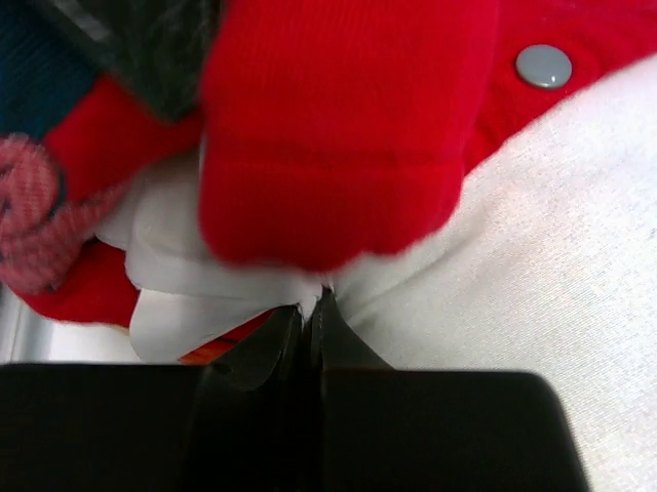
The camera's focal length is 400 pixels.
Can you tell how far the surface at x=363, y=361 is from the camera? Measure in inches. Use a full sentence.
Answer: The estimated depth of the surface at x=363, y=361 from the camera is 3.2 inches.
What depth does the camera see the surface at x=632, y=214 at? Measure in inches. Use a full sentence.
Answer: The picture puts the surface at x=632, y=214 at a depth of 5.9 inches.
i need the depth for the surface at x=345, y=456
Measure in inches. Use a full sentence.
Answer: The depth of the surface at x=345, y=456 is 1.2 inches.
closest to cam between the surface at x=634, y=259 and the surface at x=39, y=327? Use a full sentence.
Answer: Comparing how far the surface at x=634, y=259 and the surface at x=39, y=327 are from the camera, the nearer is the surface at x=634, y=259.
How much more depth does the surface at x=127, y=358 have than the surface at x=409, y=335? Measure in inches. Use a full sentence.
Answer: The range offset of the surface at x=127, y=358 beyond the surface at x=409, y=335 is 4.8 inches.
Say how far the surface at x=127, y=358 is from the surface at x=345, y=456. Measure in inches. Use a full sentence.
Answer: A straight line from the surface at x=127, y=358 to the surface at x=345, y=456 would be 10.7 inches long.
